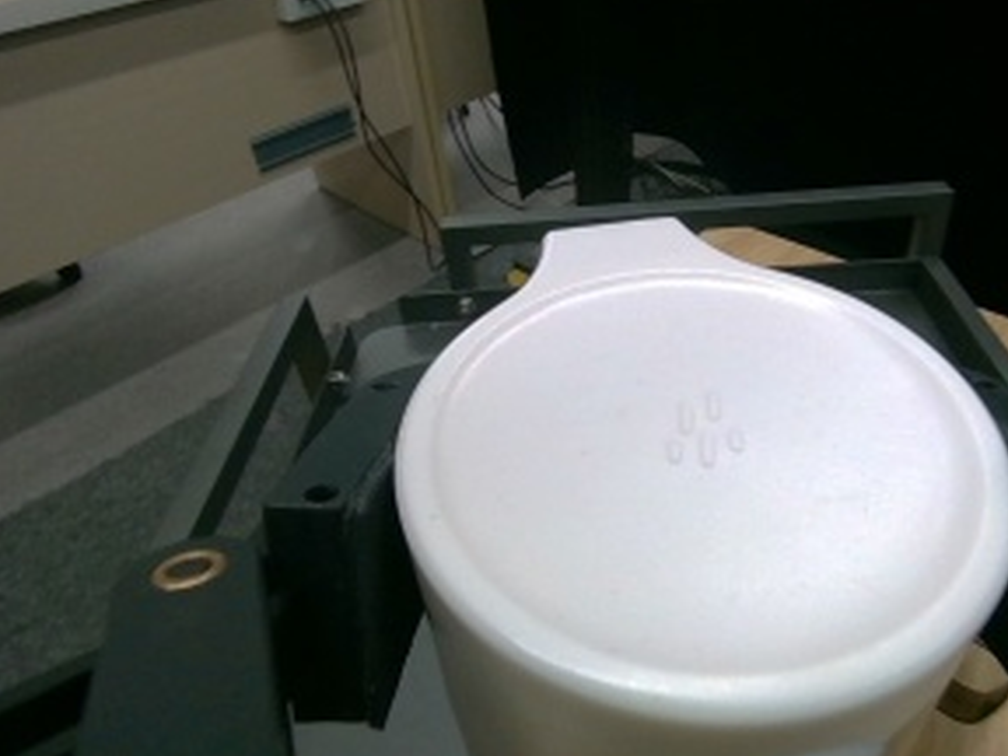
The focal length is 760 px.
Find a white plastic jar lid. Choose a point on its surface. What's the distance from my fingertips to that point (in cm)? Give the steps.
Where the fingertips would meet: at (659, 419), depth ≈ 11.4 cm
White plastic jar lid: at (705, 474), depth ≈ 7.2 cm
Ahead = object depth − fingertip depth = 7.2 − 11.4 = -4.2 cm
Right of the fingertips ≈ 0.1 cm
Down from the fingertips ≈ 0.3 cm
Distance = √(ahead² + right² + down²) = √((-4.2)² + 0.1² + 0.3²) = 4.2 cm
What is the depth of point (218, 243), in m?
2.059
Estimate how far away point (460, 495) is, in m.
0.070
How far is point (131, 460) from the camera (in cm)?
141.6
